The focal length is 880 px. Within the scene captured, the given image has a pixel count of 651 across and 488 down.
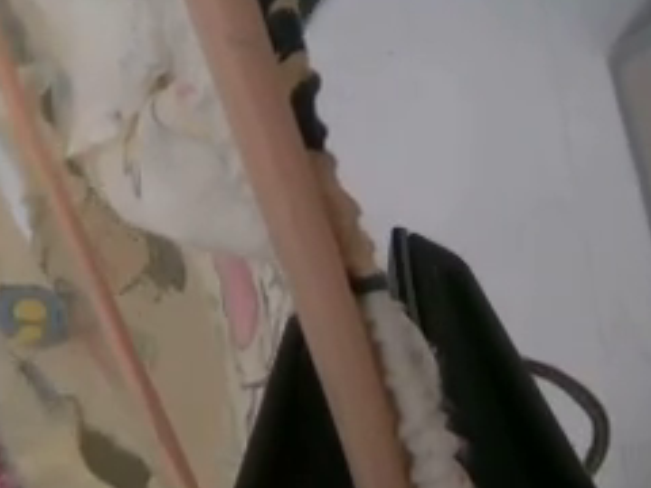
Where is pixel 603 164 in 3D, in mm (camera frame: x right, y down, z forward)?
(419, -122, 1348)

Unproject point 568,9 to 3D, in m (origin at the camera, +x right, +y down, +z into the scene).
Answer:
(0.375, -0.365, 1.387)

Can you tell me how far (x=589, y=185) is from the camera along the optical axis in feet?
4.366

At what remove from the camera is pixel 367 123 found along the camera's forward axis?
1.229 metres

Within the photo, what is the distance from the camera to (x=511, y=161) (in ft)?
4.247

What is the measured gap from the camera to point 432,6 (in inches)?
51.49

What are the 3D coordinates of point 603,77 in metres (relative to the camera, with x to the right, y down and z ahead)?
(0.430, -0.260, 1.386)

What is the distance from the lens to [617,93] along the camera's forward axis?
1.390 meters

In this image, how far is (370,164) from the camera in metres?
1.217

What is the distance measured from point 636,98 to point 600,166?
0.123 m

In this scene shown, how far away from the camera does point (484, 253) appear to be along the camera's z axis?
4.108ft

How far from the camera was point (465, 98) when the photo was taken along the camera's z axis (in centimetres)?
129.1

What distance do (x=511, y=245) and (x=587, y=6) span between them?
0.423 meters

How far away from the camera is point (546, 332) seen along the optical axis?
1.248 metres
